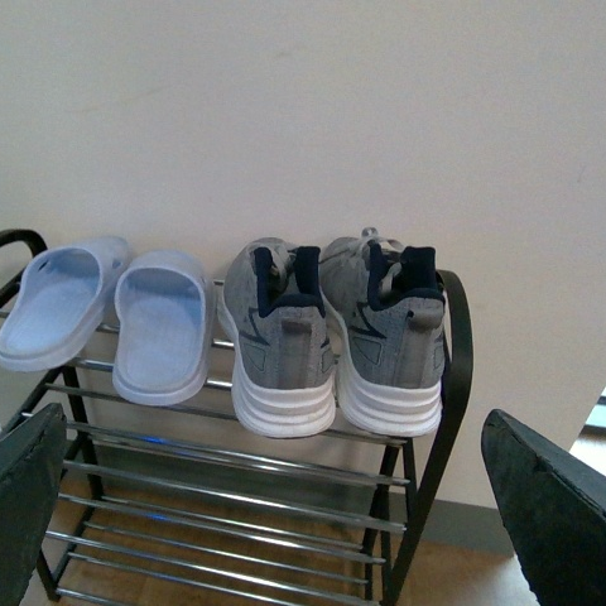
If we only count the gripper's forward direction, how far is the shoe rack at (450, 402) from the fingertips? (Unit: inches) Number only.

7.6

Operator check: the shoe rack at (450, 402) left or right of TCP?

right

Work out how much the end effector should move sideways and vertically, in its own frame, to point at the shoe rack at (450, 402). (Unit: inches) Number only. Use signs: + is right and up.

5.6, -6.3

